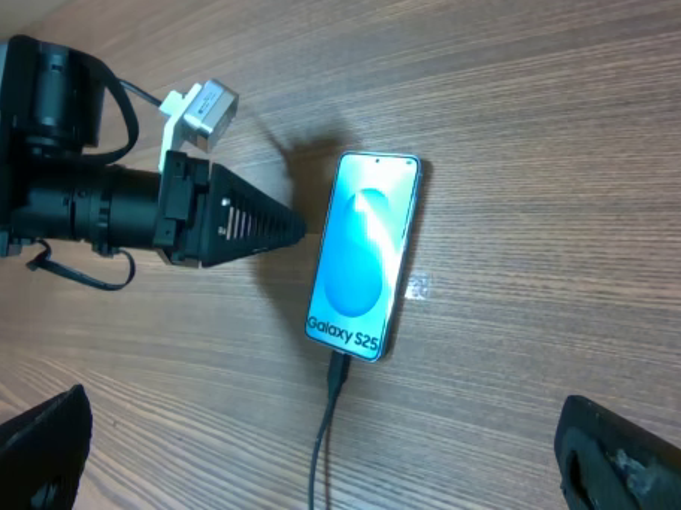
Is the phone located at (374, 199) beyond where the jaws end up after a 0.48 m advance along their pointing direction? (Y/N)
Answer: N
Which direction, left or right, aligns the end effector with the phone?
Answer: Right
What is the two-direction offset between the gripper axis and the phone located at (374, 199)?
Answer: Right: 0.034 m, down: 0.048 m
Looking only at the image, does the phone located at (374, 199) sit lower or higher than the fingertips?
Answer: Higher
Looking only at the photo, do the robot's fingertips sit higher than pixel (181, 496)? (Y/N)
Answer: Y
